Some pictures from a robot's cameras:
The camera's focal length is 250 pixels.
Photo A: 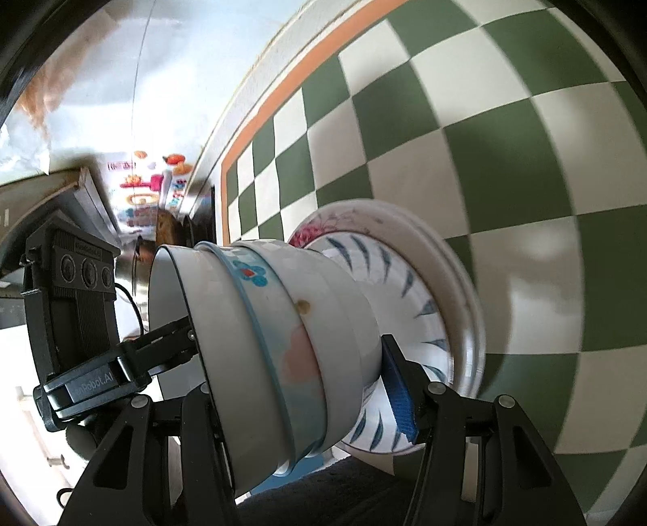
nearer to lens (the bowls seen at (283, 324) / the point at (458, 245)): The bowls seen at (283, 324)
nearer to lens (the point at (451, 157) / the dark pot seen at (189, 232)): The point at (451, 157)
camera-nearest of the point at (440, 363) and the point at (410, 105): The point at (440, 363)
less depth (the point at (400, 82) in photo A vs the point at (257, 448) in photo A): The point at (257, 448) in photo A
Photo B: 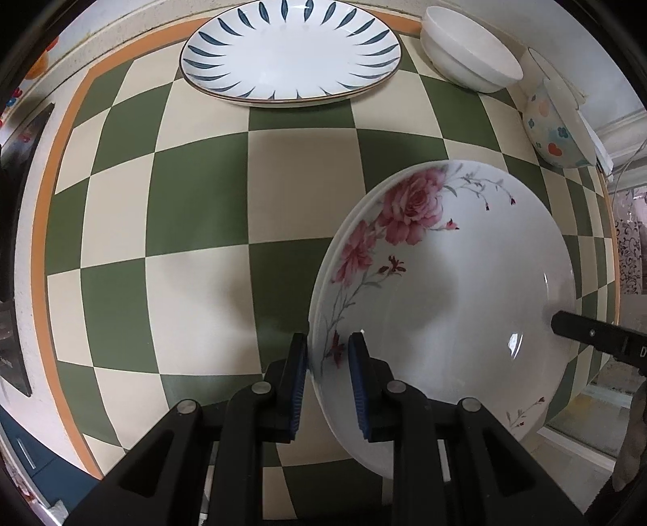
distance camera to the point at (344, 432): 11 cm
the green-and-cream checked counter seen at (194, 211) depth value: 14 cm
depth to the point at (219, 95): 13 cm
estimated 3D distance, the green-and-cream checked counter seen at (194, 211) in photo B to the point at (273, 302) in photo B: 8 cm
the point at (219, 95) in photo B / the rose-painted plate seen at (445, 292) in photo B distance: 21 cm
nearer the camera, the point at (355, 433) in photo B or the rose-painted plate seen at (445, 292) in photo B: The point at (355, 433) in photo B
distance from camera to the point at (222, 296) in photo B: 14 cm
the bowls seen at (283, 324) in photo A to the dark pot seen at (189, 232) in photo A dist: 62 cm
